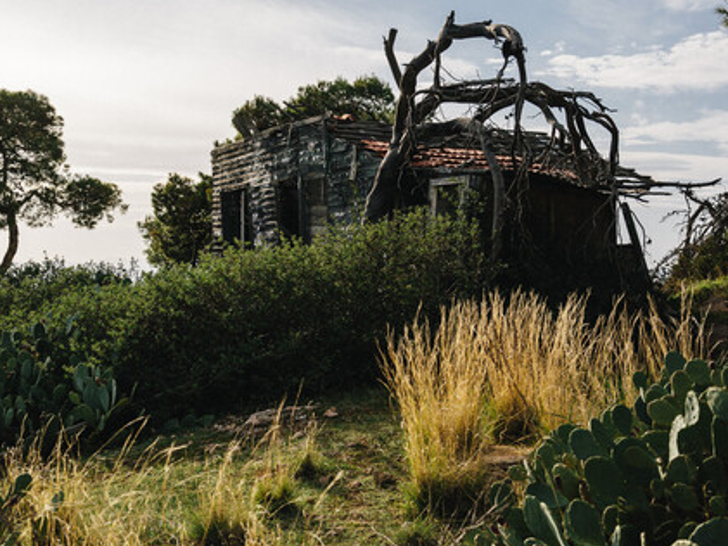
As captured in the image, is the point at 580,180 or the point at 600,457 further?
the point at 580,180

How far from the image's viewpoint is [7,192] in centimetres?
2514

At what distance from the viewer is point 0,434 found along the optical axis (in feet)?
18.5

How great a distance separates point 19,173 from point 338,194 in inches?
663

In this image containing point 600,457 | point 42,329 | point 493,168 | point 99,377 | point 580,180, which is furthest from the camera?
point 580,180

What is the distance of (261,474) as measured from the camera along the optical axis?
4466mm

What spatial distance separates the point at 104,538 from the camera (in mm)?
3154

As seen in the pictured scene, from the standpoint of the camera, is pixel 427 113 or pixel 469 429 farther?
pixel 427 113

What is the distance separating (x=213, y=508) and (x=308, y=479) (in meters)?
0.86

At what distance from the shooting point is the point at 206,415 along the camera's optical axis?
20.7 ft

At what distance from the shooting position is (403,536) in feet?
11.8

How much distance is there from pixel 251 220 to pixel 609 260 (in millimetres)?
8046

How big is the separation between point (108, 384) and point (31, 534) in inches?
104

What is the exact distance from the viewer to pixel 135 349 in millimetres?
6978

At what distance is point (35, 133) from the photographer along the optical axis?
26.0 meters

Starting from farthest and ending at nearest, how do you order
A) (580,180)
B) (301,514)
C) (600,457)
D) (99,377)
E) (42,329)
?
(580,180), (42,329), (99,377), (301,514), (600,457)

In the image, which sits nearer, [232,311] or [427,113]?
[232,311]

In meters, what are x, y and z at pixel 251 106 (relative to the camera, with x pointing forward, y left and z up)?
(25.05, 3.75, 5.60)

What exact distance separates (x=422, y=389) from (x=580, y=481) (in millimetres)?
1573

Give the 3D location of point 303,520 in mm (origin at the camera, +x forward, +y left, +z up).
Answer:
(3840, 314, -1296)

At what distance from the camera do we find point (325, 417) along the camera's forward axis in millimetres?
5816

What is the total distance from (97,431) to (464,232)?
496cm

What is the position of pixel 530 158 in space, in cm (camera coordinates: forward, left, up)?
(944, -215, 149)
